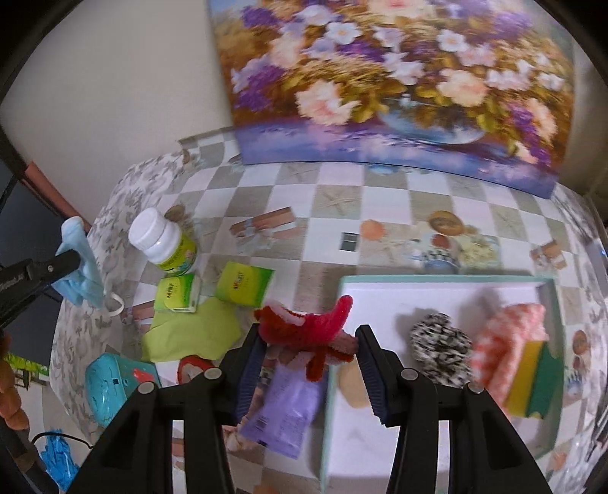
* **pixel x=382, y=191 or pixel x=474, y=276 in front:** Pixel x=474, y=276.
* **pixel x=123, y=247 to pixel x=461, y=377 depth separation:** 0.204m.
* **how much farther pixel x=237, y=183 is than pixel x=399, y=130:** 0.086m.
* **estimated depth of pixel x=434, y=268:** 0.246m.
